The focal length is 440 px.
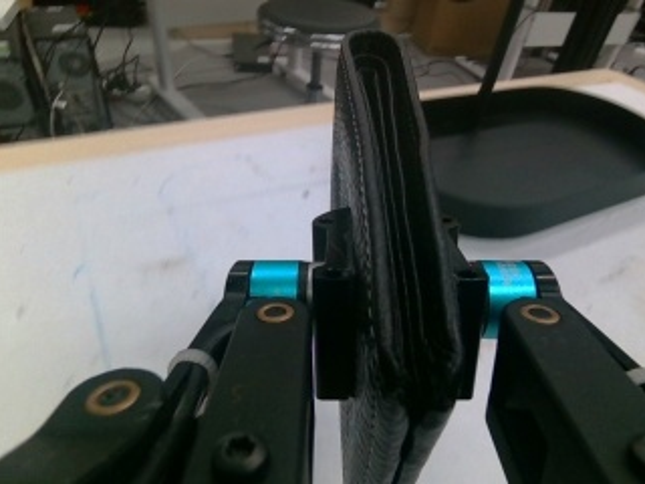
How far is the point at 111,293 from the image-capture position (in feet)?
0.78

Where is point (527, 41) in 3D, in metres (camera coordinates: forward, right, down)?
(2.042, 0.983, -0.962)

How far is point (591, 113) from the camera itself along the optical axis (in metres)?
0.45

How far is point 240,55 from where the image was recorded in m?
2.13

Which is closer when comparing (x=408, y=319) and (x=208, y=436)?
(x=208, y=436)

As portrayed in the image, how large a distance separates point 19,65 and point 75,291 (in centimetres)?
119.8

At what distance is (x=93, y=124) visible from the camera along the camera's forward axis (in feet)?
4.81

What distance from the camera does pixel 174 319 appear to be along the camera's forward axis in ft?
0.75

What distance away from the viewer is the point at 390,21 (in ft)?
8.89

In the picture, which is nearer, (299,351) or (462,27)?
(299,351)

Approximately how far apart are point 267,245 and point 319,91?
1073 mm

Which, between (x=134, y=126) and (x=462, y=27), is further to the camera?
(x=462, y=27)

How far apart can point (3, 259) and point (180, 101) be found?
1.54 m

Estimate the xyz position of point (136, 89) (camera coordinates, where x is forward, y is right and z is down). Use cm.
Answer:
(177.6, -74.1, -60.7)

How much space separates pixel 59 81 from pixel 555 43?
2106 millimetres

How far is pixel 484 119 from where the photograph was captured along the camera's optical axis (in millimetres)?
429

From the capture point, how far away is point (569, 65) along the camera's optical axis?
129.6 cm
